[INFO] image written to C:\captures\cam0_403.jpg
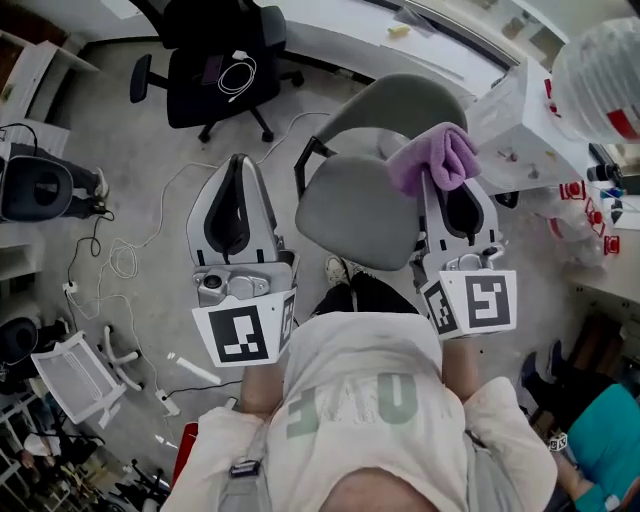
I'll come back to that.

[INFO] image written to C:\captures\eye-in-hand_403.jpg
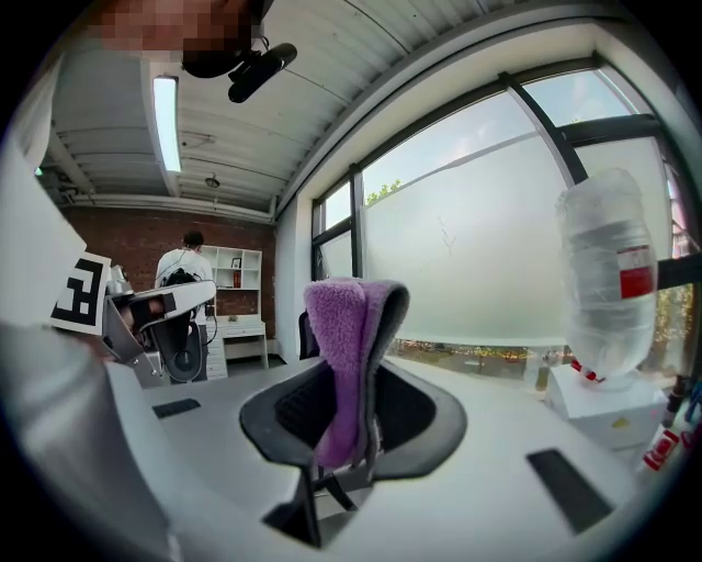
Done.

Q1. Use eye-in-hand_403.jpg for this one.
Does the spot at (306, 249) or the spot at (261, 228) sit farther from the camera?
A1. My answer is the spot at (261, 228).

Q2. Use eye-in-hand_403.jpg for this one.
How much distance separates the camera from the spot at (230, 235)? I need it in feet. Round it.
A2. That's 8 feet.

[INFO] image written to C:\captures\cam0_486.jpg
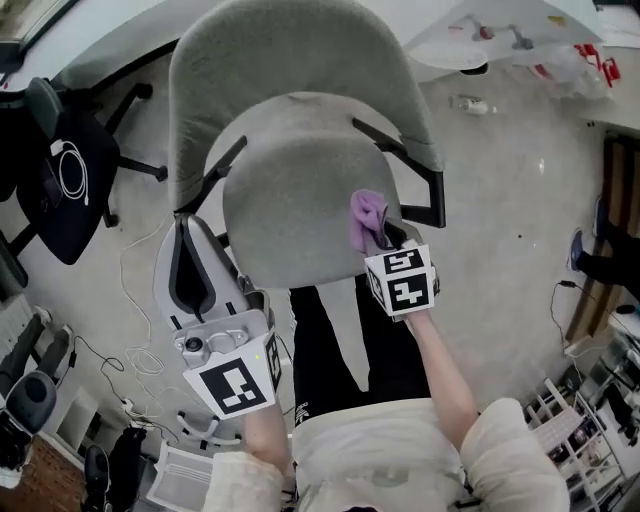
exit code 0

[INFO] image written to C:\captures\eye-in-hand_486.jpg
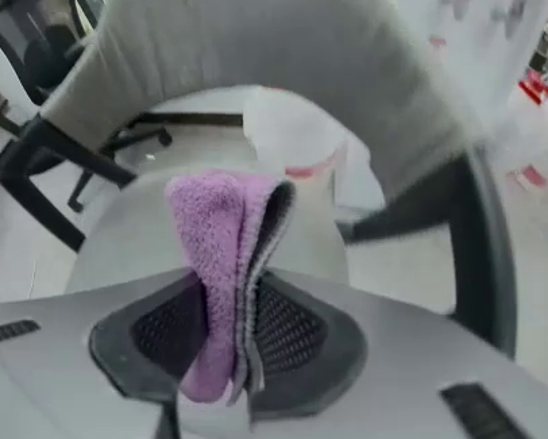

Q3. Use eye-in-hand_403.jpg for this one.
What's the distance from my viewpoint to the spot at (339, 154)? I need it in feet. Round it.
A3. It's about 5 feet away.

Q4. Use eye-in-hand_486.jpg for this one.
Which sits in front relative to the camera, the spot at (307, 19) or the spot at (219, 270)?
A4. It's the spot at (219, 270).

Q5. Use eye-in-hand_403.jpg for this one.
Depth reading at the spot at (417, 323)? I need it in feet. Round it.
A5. Somewhere near 4 feet.

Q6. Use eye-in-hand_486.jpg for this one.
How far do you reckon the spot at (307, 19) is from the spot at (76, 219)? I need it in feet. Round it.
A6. I'd say 4 feet.

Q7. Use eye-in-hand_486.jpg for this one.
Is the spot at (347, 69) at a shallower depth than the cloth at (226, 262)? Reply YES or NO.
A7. NO

